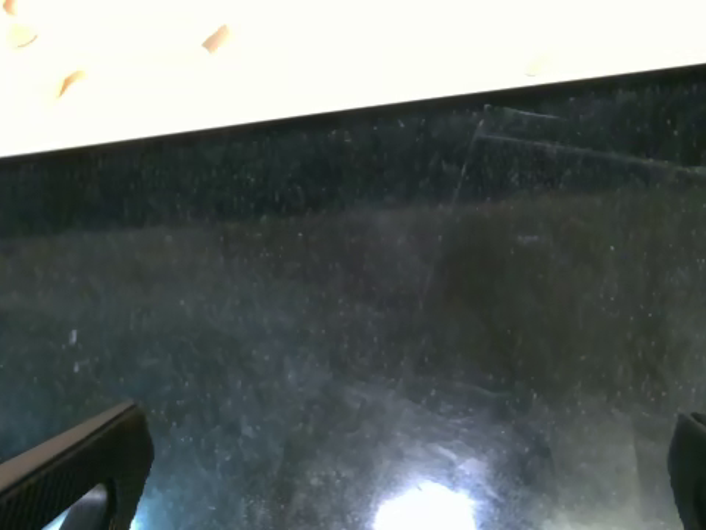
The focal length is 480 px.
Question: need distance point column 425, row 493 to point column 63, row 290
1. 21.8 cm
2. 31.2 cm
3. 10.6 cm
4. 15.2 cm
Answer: 2

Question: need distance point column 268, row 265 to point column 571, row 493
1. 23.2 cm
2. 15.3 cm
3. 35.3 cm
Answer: 1

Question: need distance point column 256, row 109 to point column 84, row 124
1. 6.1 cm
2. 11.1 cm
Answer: 2

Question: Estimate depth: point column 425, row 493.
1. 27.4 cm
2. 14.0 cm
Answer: 1

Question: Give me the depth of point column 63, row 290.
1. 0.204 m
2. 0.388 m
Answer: 2

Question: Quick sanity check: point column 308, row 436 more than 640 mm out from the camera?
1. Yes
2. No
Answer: 2

